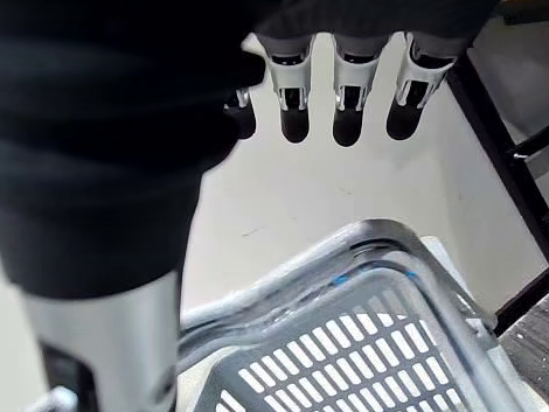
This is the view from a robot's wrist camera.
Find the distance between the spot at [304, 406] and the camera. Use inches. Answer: ~14.6 inches
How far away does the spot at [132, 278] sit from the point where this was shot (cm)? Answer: ~6.6 centimeters
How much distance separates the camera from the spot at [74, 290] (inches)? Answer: ~2.5 inches
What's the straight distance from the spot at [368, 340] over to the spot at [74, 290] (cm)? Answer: ~31.7 centimeters
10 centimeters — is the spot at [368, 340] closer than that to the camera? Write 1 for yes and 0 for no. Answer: 0
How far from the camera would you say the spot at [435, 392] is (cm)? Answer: ~33.1 centimeters
